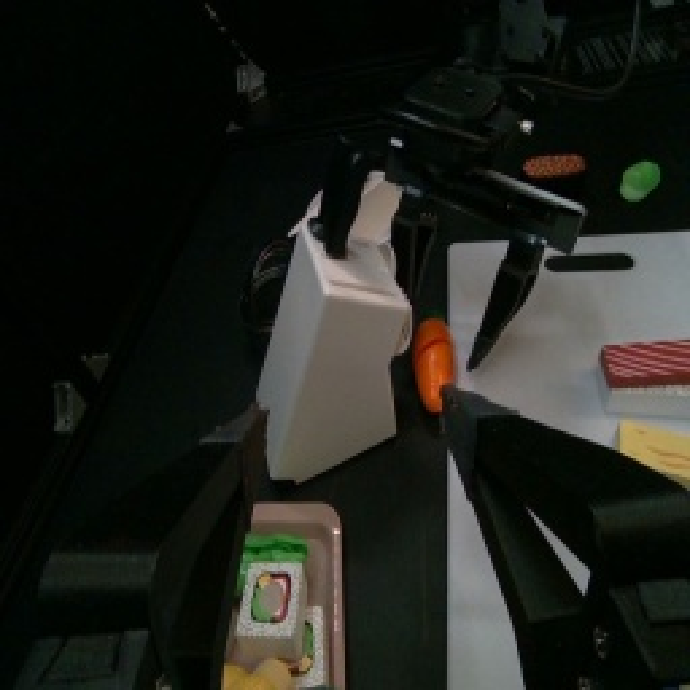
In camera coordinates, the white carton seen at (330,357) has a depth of 29 centimeters.
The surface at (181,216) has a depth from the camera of 59 centimeters.
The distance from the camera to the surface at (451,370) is 36 centimeters.
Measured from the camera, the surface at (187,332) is 48 centimeters away.
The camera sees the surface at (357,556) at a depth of 31 centimeters.
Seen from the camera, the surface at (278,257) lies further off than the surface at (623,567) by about 35 centimeters.
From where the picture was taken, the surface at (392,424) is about 35 centimeters away.
